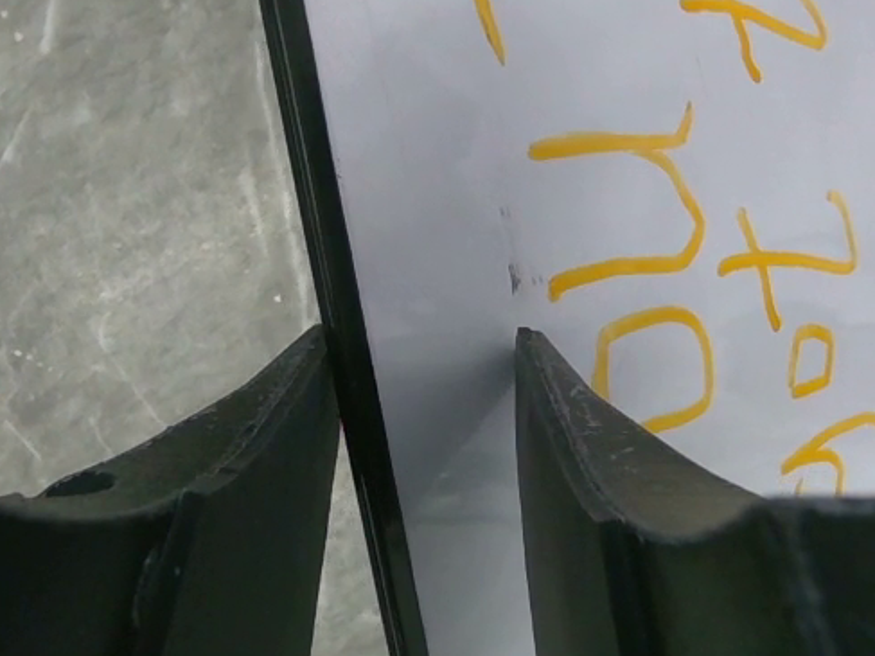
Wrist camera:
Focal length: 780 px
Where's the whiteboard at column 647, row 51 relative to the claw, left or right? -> right
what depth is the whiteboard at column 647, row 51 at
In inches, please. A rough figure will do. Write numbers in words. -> seven inches
